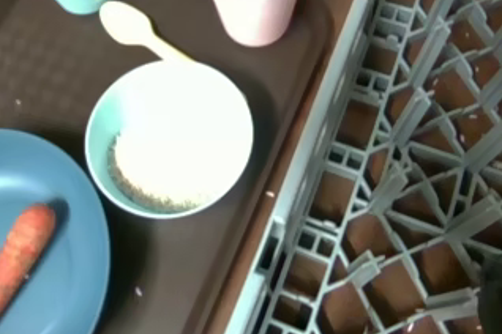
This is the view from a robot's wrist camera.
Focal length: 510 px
**Question:** Suppose the picture is shown in a mirror. Does the carrot then appear on the left? Format: JSON
**Answer:** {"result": "no"}

**Question:** Of the right or left border of the picture, which does the bowl at (174,104) sit nearer to? Format: JSON
**Answer:** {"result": "left"}

